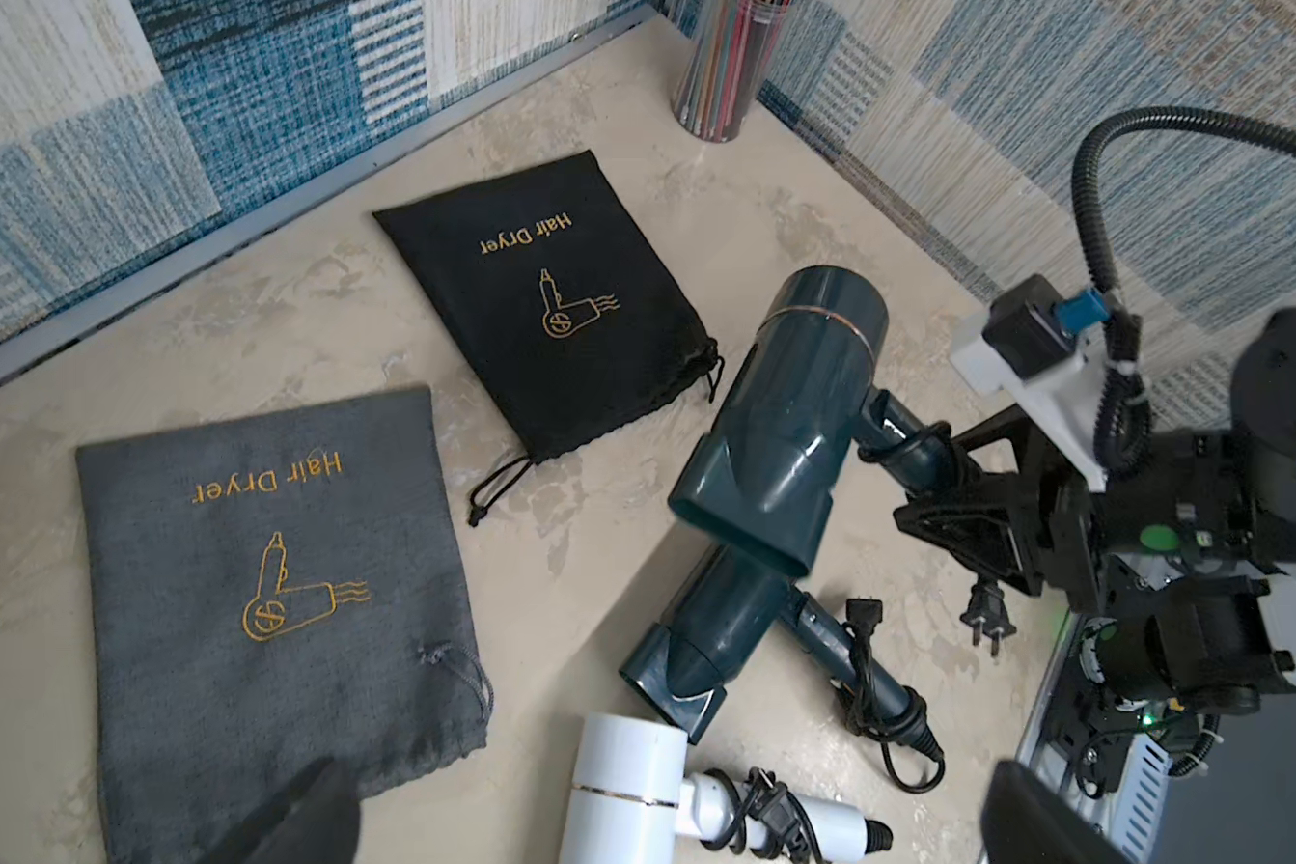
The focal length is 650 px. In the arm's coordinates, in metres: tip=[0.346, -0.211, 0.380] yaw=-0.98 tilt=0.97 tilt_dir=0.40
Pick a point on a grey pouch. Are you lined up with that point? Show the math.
Grey pouch: at (283, 619)
Going straight down, the gripper lands at: (519, 786)
Offset right in the image ≈ -0.153 m
Offset up in the image ≈ 0.088 m
Image right, in the arm's axes = (cos(yaw), sin(yaw)) = (cos(-0.98), sin(-0.98)) = (0.557, -0.830)
Image up, in the arm's axes = (-sin(yaw), cos(yaw)) = (0.830, 0.557)
Move = offset right × image right + offset up × image up = -0.153 × (0.557, -0.830) + 0.088 × (0.830, 0.557) = (-0.012, 0.176) m
Goal = tip + move = (0.346, -0.211) + (-0.012, 0.176) = (0.334, -0.035) m
Length of the move = √((-0.012)² + 0.176²) = 0.176 m
Lined up (within 0.02 m)? 0.176 ≥ 0.02, so no
